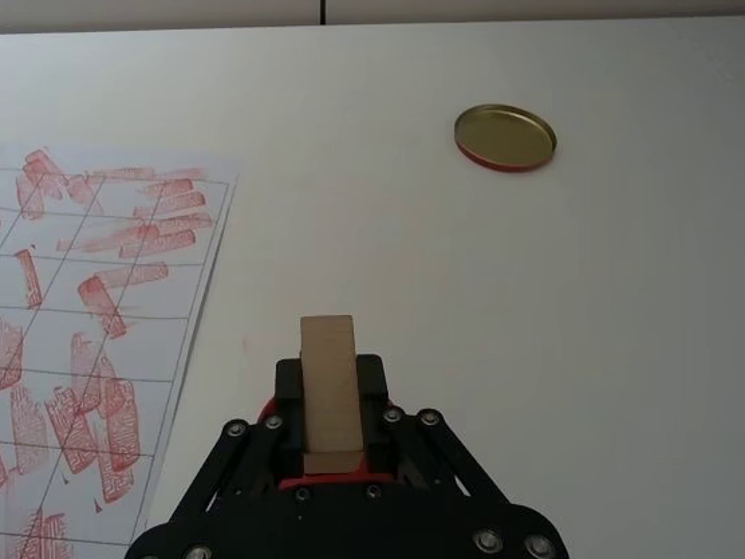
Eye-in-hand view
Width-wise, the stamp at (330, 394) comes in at 0.7 inches.
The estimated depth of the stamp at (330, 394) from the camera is 6.3 inches.
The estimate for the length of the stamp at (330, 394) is 1.8 inches.
